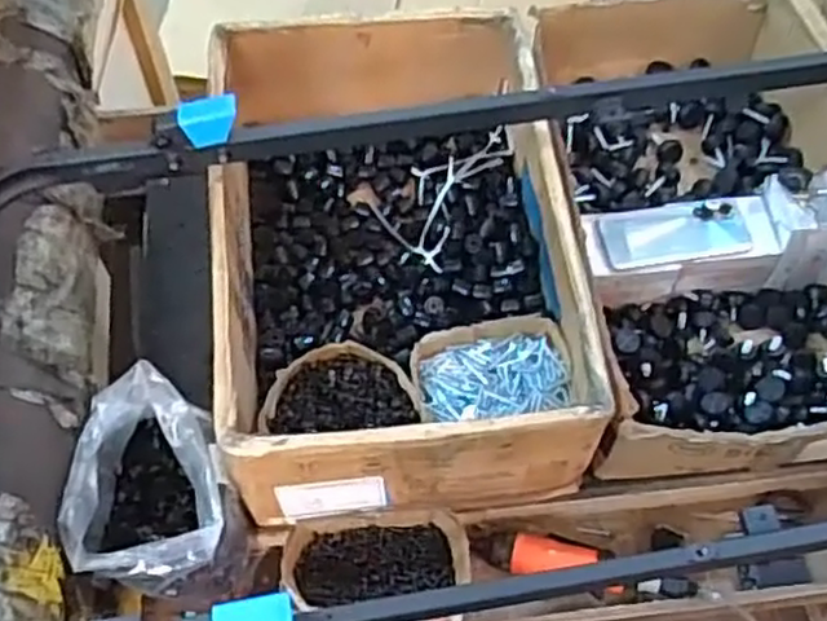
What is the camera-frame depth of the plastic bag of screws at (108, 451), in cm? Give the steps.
Opposite edges: (143, 359), (142, 593)
Physical size across the line of sight ≈ 21.7 cm
Size in pixels = √((143 − 142)² + (593 − 359)²) = 234 px
Focal length ≈ 890 px
Depth = focal length × physical size / size in pixels = 890 × 21.7 / 234 = 82.5 cm
